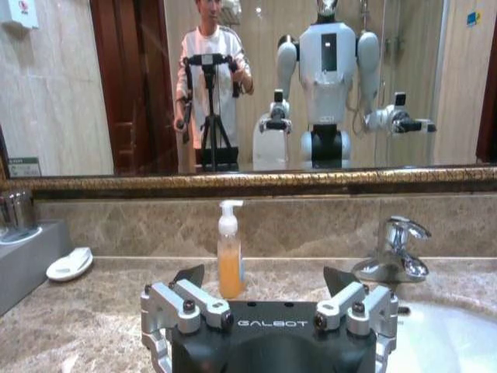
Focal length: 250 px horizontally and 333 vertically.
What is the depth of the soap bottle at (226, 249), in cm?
51.1
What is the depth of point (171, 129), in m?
1.844
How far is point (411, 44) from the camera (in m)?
2.348
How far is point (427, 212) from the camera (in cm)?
57.3
